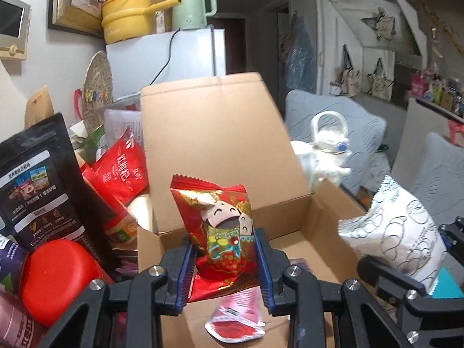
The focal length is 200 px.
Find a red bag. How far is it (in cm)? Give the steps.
Pixel: (215, 213)
Opposite edges: (189, 237), (252, 227)
Size in the image = sqrt((252 - 189)^2 + (237 - 227)^2) = 64 px
Real size: about 3.2 cm
Distance = focal length * real size / size in the image = 200 * 3.2 / 64 = 10.0 cm
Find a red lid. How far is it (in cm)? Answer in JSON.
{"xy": [61, 267], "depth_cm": 12.8}
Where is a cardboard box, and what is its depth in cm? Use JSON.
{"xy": [219, 130], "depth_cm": 29.9}
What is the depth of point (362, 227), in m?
0.096
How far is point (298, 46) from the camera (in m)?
1.619
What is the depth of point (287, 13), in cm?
196.4
